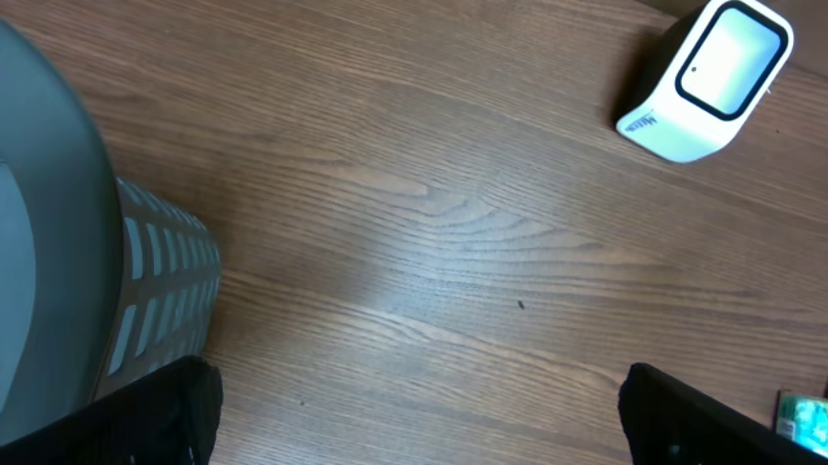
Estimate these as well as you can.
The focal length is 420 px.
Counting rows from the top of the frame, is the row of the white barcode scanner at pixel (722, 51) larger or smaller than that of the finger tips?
smaller
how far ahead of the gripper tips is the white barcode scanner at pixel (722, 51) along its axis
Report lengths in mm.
319 millimetres
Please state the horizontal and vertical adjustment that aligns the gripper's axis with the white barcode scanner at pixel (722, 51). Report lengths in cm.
26.3 centimetres to the right, then 5.6 centimetres up
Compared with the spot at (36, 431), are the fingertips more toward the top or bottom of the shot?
top
